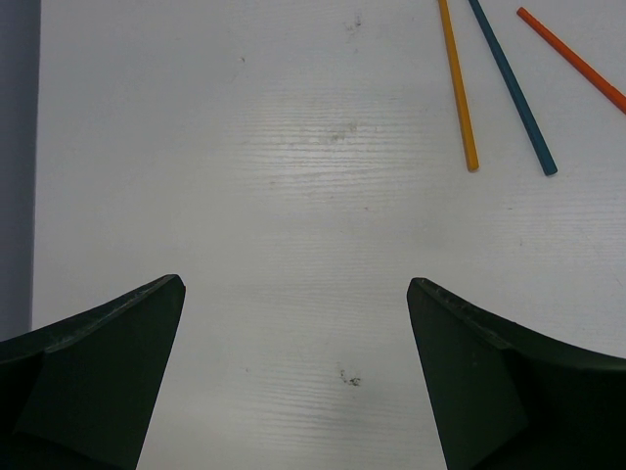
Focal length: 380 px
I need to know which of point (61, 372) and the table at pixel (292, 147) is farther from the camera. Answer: The table at pixel (292, 147), by depth.
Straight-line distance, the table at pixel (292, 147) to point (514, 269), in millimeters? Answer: The distance is about 185 mm.
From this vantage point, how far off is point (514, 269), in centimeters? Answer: The camera is 26.8 cm from point (514, 269).
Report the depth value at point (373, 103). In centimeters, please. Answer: The camera is 28.9 cm from point (373, 103).
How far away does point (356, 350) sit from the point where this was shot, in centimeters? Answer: The depth is 28.5 cm.
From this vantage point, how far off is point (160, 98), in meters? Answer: Maybe 0.319 m.
